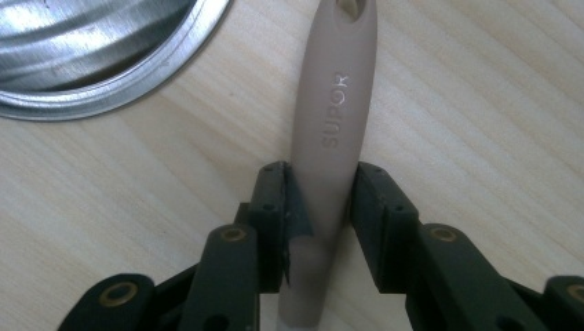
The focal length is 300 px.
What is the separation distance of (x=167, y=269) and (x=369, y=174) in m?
0.086

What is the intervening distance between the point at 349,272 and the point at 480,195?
5.8 cm

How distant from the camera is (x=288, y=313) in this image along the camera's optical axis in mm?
91

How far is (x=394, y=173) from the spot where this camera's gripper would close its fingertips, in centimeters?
3.1

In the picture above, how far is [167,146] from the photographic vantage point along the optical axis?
111 mm

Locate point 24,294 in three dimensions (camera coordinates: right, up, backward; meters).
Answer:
(-0.105, -0.051, -0.117)

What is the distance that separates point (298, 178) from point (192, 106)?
0.051m

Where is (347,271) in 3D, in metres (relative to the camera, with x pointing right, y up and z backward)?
(0.022, -0.041, -0.116)

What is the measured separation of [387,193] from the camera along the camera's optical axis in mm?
77

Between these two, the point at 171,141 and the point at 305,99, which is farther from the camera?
the point at 171,141

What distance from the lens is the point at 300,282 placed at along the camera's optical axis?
0.285 feet

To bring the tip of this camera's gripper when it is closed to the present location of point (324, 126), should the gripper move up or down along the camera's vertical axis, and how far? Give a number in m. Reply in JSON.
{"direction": "up", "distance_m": 0.019}

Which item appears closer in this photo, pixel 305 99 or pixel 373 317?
pixel 305 99

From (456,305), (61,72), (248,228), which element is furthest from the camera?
(61,72)

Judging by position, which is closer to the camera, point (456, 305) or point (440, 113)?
point (456, 305)

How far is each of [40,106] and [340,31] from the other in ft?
0.356

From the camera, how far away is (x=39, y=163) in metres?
0.112

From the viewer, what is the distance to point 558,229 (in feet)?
0.371

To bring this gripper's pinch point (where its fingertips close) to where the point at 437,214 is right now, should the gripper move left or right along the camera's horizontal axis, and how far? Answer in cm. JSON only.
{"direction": "right", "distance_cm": 4.7}

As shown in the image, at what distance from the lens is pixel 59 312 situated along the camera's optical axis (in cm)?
11.8

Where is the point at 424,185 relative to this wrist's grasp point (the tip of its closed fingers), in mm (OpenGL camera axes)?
(42, 1, 0)

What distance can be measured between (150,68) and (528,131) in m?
0.139

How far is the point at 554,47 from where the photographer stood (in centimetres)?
10.7

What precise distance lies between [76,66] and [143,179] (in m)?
0.046

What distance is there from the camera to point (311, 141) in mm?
82

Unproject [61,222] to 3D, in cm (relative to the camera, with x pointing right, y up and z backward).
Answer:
(-8.8, -2.2, -11.4)

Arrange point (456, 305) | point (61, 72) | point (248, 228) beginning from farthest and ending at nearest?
1. point (61, 72)
2. point (248, 228)
3. point (456, 305)
